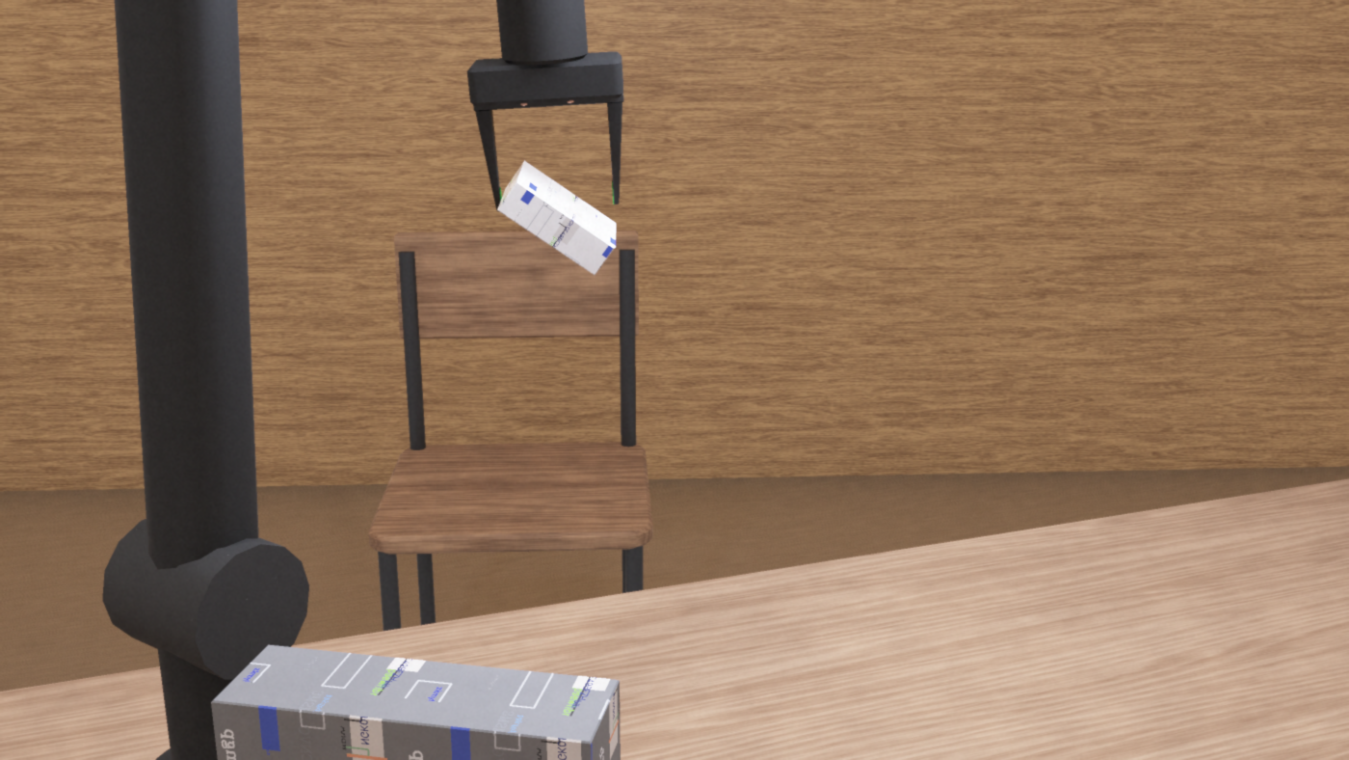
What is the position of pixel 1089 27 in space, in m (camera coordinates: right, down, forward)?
(1.010, -0.857, 3.221)

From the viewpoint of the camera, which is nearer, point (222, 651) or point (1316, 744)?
point (222, 651)

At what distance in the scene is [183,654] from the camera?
29.93 inches

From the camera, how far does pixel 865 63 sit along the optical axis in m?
3.217

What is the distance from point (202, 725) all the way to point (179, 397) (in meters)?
0.203

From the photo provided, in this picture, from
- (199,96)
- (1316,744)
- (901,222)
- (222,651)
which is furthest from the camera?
(901,222)

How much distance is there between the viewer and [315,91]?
3.165 meters

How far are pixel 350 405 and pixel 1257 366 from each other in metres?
2.383

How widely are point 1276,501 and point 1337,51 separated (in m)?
2.367

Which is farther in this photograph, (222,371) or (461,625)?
(461,625)

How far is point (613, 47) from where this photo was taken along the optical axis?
317.3 centimetres

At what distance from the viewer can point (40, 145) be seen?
3.166 m

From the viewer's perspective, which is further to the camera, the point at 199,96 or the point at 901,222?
the point at 901,222

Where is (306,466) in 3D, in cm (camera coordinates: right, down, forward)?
(-95.6, 22.4, 344.0)

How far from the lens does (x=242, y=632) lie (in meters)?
0.769

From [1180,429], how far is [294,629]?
316.9 centimetres

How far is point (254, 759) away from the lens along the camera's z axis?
65.7cm

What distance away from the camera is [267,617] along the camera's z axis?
2.569 ft

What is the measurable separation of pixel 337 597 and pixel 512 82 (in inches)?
82.35

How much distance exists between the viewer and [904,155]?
3.288m

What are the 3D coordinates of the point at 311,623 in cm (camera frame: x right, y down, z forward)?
(-74.6, 50.1, 272.2)

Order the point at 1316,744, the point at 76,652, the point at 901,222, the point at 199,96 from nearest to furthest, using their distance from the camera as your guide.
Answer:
the point at 199,96
the point at 1316,744
the point at 76,652
the point at 901,222

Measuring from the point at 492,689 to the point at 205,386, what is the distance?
24.1 cm
